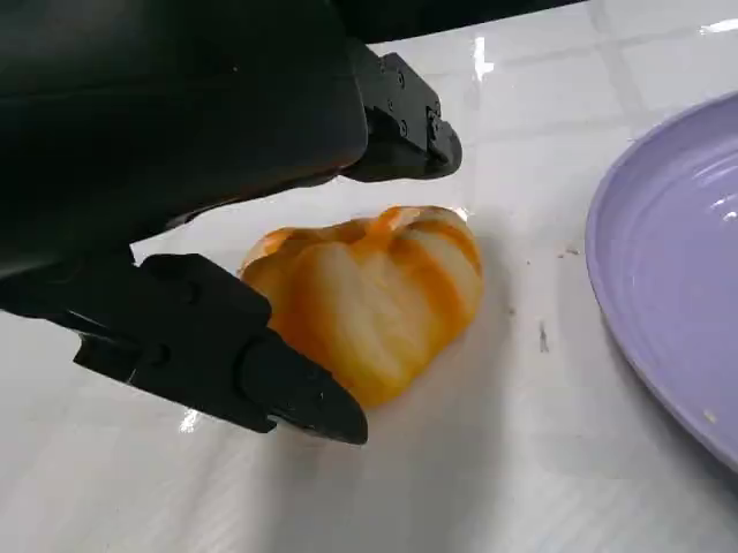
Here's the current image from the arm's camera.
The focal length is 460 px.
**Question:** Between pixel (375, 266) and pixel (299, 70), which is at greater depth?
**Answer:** That's pixel (375, 266).

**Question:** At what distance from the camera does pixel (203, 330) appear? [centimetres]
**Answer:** It's 8.8cm away.

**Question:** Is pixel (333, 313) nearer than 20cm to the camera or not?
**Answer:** yes

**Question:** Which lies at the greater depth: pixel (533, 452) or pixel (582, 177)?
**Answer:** The more distant is pixel (582, 177).

